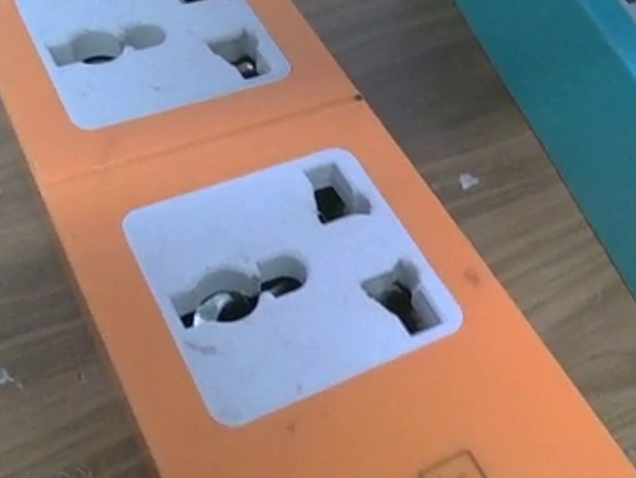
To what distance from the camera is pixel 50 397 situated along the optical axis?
11.5 centimetres

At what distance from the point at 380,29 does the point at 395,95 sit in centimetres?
2.2

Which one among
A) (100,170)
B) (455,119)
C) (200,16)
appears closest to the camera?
(100,170)

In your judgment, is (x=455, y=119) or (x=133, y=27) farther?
(x=455, y=119)

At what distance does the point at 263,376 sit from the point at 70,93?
2.09 inches

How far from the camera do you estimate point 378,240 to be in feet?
0.32

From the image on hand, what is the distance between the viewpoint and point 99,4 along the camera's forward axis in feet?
0.40

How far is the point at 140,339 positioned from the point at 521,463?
0.05m

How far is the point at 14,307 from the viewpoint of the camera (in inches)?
4.92

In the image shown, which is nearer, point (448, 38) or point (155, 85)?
point (155, 85)

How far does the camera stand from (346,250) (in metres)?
0.10

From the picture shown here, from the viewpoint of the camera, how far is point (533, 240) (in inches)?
5.51

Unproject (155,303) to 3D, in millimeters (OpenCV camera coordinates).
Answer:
(-19, 8, 90)

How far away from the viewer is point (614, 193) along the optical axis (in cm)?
13.4

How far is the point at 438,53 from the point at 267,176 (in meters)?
0.08

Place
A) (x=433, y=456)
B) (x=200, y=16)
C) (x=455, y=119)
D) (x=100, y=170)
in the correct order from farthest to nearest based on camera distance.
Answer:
(x=455, y=119), (x=200, y=16), (x=100, y=170), (x=433, y=456)

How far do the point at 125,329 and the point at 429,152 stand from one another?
84mm

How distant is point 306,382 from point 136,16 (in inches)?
2.71

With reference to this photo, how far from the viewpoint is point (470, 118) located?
159 millimetres

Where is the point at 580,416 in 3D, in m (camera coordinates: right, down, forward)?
(0.031, 0.021, 0.083)

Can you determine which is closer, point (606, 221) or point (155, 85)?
point (155, 85)

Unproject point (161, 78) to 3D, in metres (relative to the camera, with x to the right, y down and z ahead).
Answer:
(-0.023, -0.023, 0.114)

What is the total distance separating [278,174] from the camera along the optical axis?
0.339 ft
